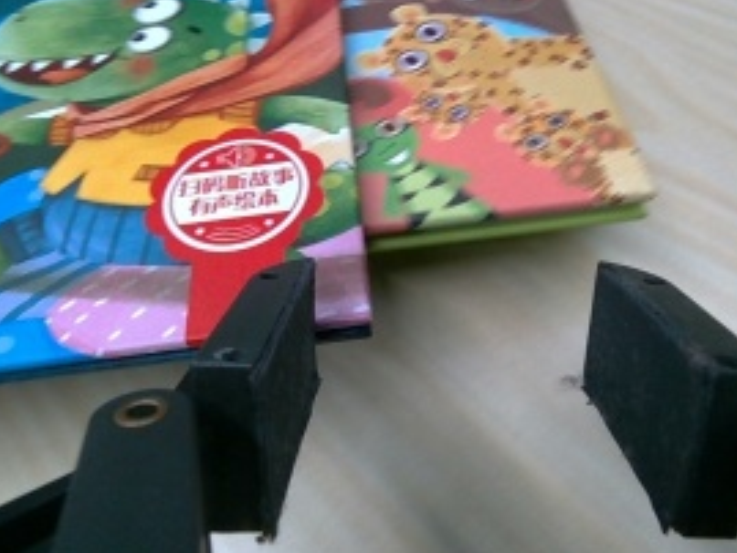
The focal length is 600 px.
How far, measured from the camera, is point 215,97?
141mm

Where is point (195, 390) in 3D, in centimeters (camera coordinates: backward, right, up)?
(-6.9, -2.0, -1.3)

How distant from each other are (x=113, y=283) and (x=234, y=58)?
75mm

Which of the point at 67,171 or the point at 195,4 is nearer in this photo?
the point at 67,171

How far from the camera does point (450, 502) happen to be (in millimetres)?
123

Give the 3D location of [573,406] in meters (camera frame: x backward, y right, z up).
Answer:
(-0.131, 0.046, -0.029)

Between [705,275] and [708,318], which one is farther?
[705,275]

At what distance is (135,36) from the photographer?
16.2 cm

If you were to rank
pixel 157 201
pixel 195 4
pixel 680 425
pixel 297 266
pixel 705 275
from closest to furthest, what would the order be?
1. pixel 680 425
2. pixel 297 266
3. pixel 157 201
4. pixel 705 275
5. pixel 195 4

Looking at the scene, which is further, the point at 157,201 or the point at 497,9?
the point at 497,9

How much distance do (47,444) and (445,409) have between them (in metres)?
0.092

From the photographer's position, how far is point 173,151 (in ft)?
0.421

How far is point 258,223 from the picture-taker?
0.111 m

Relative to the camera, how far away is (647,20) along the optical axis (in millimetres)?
199

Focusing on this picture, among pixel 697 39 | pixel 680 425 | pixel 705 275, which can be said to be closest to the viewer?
pixel 680 425

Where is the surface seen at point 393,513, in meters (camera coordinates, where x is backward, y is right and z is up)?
(-0.124, 0.005, -0.049)

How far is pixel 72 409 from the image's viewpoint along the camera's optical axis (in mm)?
146

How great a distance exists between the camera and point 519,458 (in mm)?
126

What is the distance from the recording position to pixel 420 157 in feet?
0.447

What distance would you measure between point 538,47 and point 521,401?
0.091 metres

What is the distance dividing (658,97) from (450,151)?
88 mm

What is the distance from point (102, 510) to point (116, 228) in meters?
0.072

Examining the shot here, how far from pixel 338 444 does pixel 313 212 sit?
0.054 m
